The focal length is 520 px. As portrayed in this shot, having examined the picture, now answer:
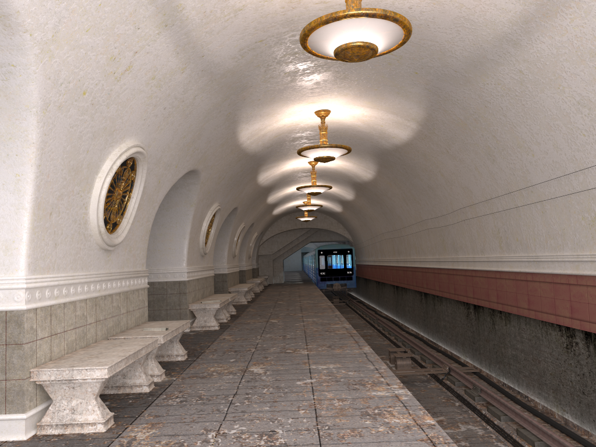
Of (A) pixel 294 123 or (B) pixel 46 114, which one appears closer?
(B) pixel 46 114

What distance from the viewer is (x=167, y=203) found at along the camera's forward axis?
31.8ft

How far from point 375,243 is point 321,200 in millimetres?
3282

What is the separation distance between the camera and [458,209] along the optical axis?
401 inches

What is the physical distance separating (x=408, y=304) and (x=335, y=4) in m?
12.4

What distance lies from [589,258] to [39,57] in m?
6.00

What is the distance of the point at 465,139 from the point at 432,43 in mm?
2365

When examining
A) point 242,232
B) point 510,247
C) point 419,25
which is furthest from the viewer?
point 242,232

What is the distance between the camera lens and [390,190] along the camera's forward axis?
1429 cm

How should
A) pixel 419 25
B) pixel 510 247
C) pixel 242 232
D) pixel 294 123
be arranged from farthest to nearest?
pixel 242 232, pixel 294 123, pixel 510 247, pixel 419 25

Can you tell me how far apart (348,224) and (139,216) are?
20.1 meters

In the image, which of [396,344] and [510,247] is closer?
[510,247]

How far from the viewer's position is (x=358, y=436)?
145 inches

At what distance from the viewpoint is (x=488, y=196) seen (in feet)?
28.4

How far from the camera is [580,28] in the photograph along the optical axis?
460 centimetres

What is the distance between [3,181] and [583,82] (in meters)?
5.30

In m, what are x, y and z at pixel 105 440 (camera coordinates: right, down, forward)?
(-1.42, 1.60, 3.80)

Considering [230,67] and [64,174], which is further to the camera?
[230,67]

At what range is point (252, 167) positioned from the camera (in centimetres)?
1221

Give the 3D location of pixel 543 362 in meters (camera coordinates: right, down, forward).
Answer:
(3.60, 2.03, 7.55)

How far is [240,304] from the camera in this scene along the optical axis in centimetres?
1599

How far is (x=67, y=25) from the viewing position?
3545mm

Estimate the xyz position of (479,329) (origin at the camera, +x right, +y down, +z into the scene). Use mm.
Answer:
(3576, 2095, 10181)
